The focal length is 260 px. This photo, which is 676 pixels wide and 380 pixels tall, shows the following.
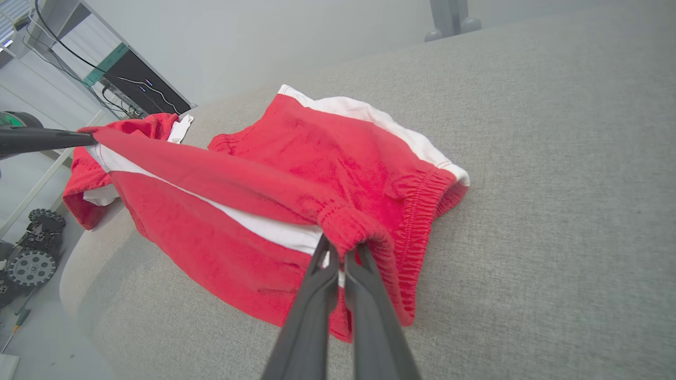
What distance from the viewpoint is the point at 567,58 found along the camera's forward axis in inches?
8.57

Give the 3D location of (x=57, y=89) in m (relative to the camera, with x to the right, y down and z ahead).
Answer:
(-1.936, -0.704, 1.704)

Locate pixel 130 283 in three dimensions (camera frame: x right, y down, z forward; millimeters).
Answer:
(-244, 111, 302)

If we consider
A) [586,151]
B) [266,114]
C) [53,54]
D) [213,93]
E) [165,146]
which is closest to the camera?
[586,151]

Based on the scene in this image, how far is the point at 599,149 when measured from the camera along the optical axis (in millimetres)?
162

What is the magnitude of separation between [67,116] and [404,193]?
263.8 cm

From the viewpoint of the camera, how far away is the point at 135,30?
2.686 feet

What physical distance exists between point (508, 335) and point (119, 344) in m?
0.36

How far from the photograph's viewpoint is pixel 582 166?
0.16 metres

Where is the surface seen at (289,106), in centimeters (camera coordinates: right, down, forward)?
(-5.8, -10.5, 32.7)

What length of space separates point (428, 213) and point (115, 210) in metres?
0.52

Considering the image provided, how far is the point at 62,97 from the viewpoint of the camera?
5.754ft

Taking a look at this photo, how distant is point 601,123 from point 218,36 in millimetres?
885

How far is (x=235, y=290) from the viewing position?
0.639 ft

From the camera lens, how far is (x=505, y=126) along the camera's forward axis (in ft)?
0.66

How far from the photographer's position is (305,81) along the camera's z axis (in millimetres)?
395

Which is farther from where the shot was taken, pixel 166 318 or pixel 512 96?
pixel 166 318

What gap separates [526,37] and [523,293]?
10.07 inches

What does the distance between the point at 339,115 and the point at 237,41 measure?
669mm

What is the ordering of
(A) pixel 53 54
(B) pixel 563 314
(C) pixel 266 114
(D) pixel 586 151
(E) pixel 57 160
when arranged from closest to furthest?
1. (B) pixel 563 314
2. (D) pixel 586 151
3. (C) pixel 266 114
4. (A) pixel 53 54
5. (E) pixel 57 160

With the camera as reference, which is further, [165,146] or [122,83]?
[122,83]

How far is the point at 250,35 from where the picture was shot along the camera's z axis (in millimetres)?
720

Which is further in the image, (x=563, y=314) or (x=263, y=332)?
(x=263, y=332)
